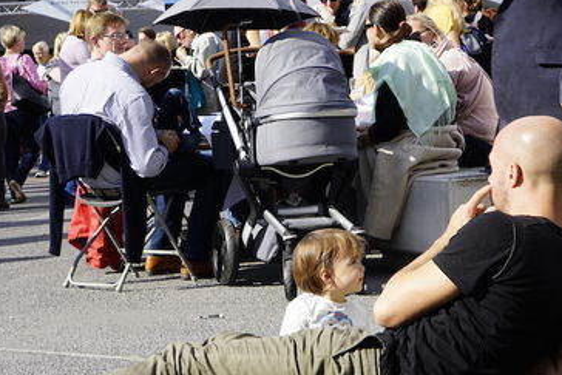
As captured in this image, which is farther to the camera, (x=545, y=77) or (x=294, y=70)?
(x=294, y=70)

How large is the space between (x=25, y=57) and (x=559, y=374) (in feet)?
73.7

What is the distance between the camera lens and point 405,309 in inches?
307

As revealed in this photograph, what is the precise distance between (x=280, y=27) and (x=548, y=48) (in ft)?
22.7

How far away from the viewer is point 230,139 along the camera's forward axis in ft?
52.2

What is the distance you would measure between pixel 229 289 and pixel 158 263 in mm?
1507

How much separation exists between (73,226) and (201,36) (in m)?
5.41

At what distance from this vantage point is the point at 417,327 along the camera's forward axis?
7.78 meters

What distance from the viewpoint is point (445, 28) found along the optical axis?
60.7ft

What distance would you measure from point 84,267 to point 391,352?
34.9 feet

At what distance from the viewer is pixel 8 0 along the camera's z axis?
243ft

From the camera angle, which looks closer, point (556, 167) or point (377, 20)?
point (556, 167)

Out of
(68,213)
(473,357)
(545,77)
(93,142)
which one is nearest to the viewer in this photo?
(473,357)

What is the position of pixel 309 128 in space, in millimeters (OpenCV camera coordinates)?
(174, -356, 14825)

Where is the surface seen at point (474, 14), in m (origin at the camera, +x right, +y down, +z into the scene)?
(1.82, -1.62, 22.94)

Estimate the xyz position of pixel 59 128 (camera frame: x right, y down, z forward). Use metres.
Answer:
(-1.38, -0.37, 15.22)

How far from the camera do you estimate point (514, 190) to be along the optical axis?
788cm

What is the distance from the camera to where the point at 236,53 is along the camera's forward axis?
16.9 meters

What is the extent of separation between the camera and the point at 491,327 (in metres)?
7.50

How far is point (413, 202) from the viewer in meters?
16.1

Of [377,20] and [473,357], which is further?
[377,20]

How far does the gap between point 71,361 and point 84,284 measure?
14.3ft

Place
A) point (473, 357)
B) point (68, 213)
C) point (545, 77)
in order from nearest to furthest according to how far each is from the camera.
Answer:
point (473, 357) < point (545, 77) < point (68, 213)
